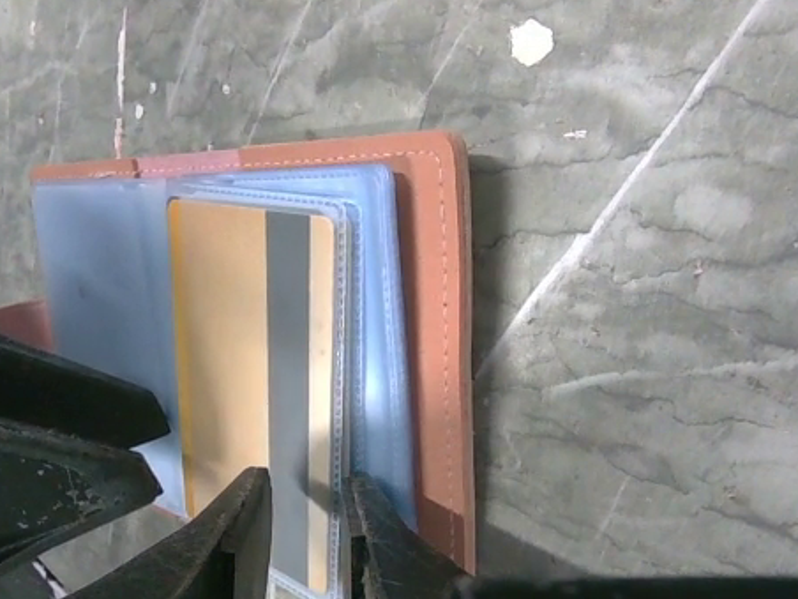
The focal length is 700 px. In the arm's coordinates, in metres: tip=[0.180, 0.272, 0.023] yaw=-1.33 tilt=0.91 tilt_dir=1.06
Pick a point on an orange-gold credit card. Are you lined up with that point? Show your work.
Orange-gold credit card: pixel (251, 267)
Going straight down, the gripper lands at: (324, 475)
Error right in the picture ≈ -0.021 m
Error up in the picture ≈ 0.043 m
Picture right, in the arm's axes = (cos(yaw), sin(yaw)) = (cos(-1.33), sin(-1.33)) = (0.238, -0.971)
Picture up, in the arm's axes = (-sin(yaw), cos(yaw)) = (0.971, 0.238)
Move = error right * picture right + error up * picture up = -0.021 * (0.238, -0.971) + 0.043 * (0.971, 0.238) = (0.037, 0.031) m
New position = tip + move = (0.180, 0.272) + (0.037, 0.031) = (0.217, 0.303) m
Distance to move = sqrt(0.037^2 + 0.031^2) = 0.048 m
Lined up (within 0.02 m)? 0.048 >= 0.02, so no
